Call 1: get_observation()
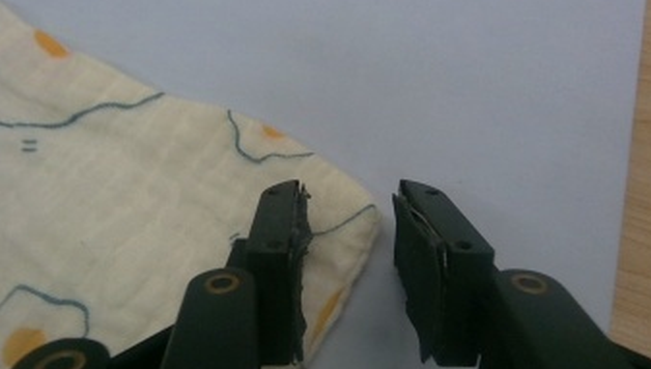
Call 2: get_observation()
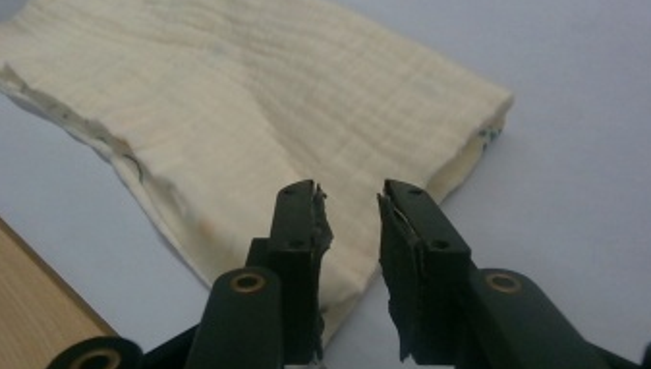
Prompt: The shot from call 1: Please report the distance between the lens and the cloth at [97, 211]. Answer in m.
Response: I'd estimate 0.117 metres.

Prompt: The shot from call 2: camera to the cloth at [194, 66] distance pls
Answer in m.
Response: Estimated at 0.233 metres.

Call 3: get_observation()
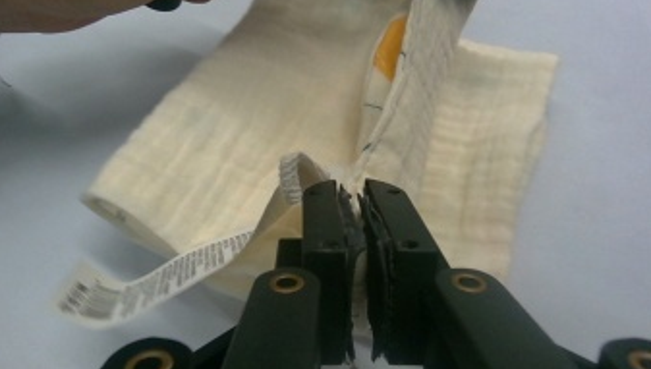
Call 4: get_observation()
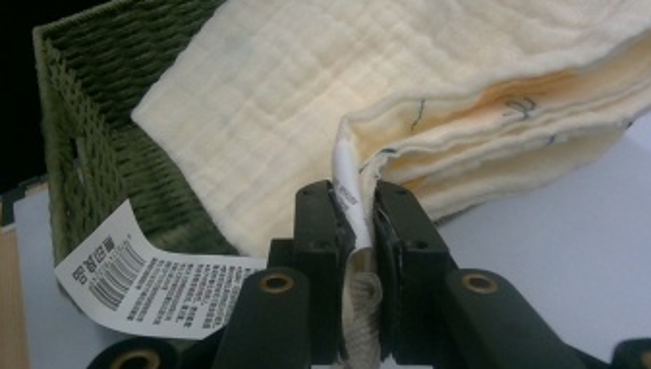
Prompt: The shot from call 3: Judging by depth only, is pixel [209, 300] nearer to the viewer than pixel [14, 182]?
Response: yes

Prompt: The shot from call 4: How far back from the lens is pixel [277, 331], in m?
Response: I'd say 0.059 metres.

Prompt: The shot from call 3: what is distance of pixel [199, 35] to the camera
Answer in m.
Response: That's 0.247 metres.

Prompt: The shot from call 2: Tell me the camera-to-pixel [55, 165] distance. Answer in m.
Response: It's 0.207 metres away.

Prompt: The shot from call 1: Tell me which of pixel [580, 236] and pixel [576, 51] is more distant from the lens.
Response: Pixel [576, 51], by depth.

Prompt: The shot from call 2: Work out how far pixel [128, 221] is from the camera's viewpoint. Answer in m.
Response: The depth is 0.183 metres.

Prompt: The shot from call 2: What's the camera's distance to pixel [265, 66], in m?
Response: The depth is 0.222 metres.

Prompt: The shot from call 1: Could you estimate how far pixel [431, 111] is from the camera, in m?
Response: Its depth is about 0.135 metres.

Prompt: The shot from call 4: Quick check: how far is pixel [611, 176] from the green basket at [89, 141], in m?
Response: They're about 0.388 metres apart.

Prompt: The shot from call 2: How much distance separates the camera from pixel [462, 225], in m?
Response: 0.162 metres, roughly.

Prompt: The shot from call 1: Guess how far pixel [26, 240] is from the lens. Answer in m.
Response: 0.113 metres or so.

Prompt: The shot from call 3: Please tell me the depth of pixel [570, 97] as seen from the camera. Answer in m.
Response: Around 0.195 metres.

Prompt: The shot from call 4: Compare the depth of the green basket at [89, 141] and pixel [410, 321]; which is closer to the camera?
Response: The closer one is pixel [410, 321].

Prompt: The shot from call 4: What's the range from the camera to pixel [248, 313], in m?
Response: The depth is 0.063 metres.

